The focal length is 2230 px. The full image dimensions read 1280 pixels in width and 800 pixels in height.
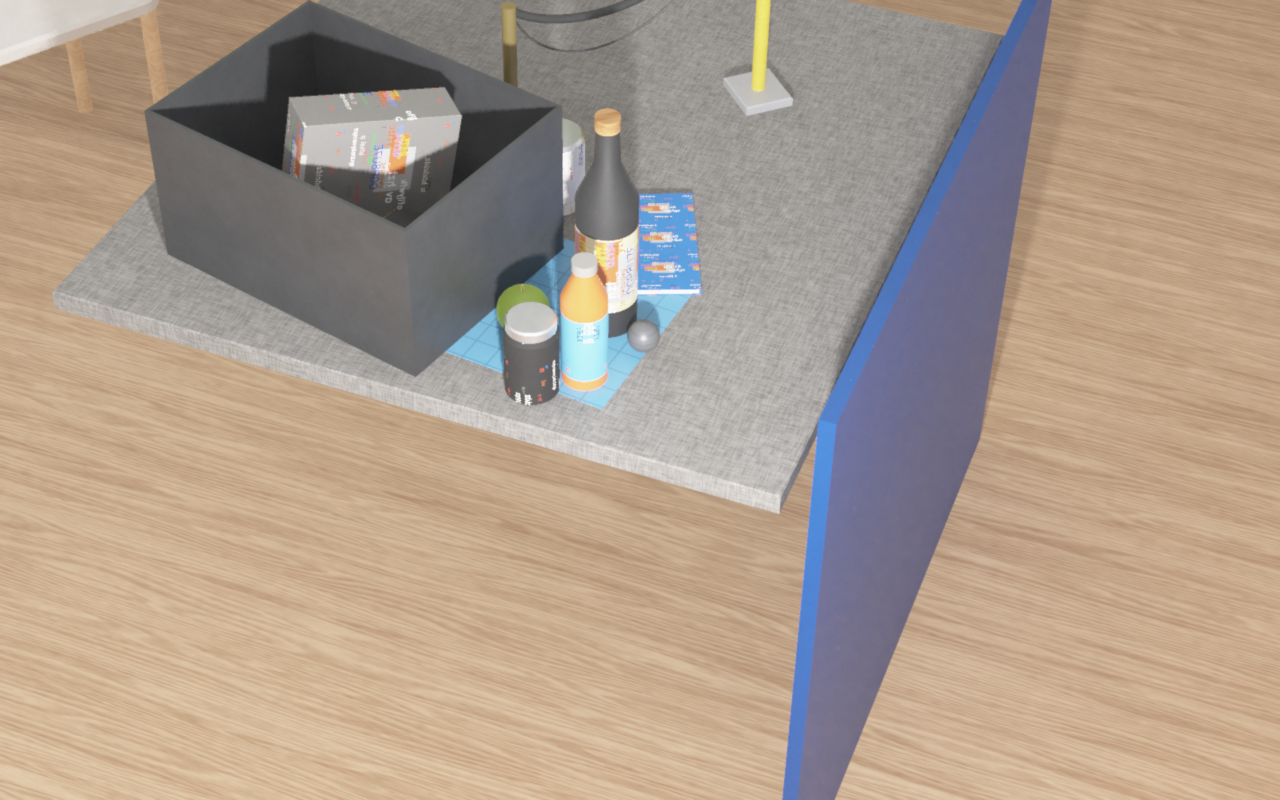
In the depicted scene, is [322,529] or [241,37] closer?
[322,529]

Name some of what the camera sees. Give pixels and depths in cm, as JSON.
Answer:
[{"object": "jar", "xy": [531, 353], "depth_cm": 255.7}, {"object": "bottle", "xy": [584, 326], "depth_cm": 257.2}]

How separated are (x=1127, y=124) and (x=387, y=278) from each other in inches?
89.23

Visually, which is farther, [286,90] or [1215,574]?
[1215,574]

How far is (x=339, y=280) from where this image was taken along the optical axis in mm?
2631

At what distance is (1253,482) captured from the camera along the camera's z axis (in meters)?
3.676

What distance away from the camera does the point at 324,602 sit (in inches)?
135.79

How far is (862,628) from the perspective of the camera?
9.837 ft

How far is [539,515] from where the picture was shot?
3595 millimetres

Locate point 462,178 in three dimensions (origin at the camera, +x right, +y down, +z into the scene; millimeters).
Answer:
(-228, -285, 2866)

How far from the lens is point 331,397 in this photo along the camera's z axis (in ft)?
12.444

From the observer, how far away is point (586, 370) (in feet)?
8.590

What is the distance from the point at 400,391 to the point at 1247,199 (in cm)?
218.6

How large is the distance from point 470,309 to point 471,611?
2.829 feet

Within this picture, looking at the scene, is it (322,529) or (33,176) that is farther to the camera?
(33,176)

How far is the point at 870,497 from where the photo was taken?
2.763m

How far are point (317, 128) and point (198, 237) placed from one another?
25.1cm

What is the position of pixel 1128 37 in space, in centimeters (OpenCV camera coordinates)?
(101.7, -75.5, 464.4)
